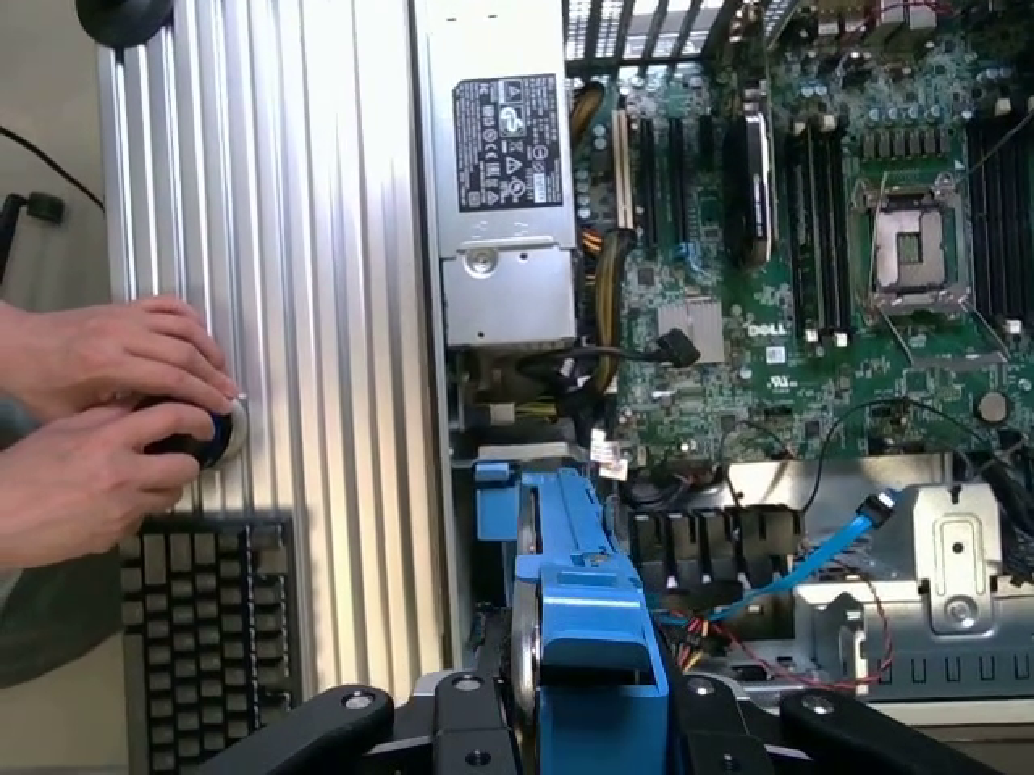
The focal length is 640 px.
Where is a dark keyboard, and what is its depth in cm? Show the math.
Location: (205, 585)
Edge pixels: (125, 648), (293, 641)
Size in pixels = √((293 - 125)² + (648 - 641)²) = 168 px
Physical size ≈ 12.0 cm
Distance from the camera = focal length · physical size / size in pixels = 640 · 12.0 / 168 = 45.7 cm
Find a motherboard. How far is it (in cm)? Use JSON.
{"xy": [831, 205], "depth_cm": 43.9}
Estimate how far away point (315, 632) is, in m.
0.488
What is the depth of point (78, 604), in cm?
62.5
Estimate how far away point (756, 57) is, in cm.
38.3
